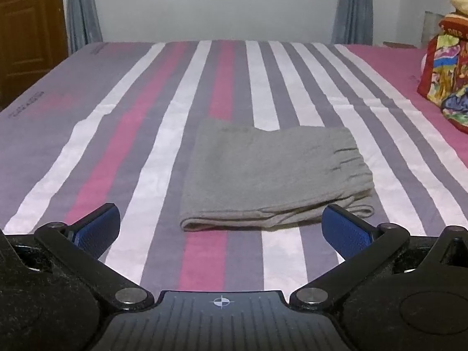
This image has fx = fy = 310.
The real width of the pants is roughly 288 millimetres.
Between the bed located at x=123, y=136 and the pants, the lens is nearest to the pants.
